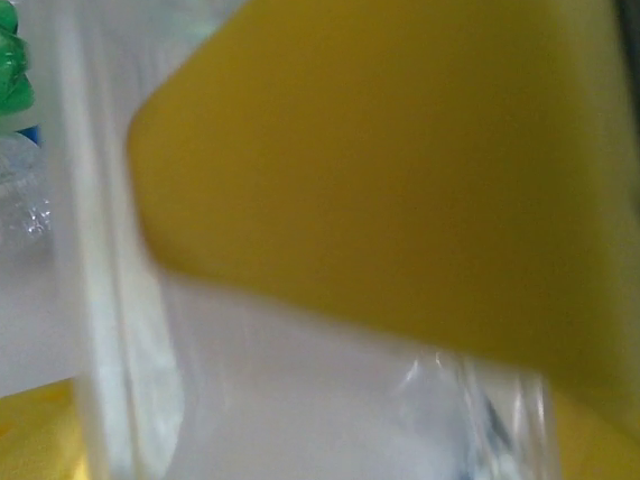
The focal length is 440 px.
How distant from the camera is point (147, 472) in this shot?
229 mm

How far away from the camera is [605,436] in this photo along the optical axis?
0.07 meters

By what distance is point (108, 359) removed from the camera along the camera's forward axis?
237 mm

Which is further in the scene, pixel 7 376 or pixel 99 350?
pixel 99 350

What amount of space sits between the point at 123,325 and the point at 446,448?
28.2cm

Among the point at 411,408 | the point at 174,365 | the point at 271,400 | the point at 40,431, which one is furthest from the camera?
the point at 411,408

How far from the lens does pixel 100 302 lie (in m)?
0.25

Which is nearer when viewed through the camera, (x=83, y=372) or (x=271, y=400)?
(x=83, y=372)

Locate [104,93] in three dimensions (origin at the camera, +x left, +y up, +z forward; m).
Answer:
(0.153, 0.104, 0.307)

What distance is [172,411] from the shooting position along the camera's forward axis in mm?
250

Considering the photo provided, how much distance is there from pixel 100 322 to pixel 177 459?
0.09 m

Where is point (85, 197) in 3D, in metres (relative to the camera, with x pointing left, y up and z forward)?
(0.145, 0.026, 0.269)

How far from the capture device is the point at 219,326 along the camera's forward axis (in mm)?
288

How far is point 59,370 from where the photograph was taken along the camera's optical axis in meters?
0.22

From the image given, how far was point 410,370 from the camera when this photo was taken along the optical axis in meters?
0.39

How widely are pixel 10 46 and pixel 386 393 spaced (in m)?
0.34

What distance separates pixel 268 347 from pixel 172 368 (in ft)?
0.23

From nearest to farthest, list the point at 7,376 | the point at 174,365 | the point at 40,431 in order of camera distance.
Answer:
1. the point at 40,431
2. the point at 7,376
3. the point at 174,365

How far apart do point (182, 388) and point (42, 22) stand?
10.47 inches

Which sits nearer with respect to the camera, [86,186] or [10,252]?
[10,252]

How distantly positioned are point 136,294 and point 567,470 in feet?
0.79

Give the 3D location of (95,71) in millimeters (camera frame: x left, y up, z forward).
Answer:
(161, 121, 310)

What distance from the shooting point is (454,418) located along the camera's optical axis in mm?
396
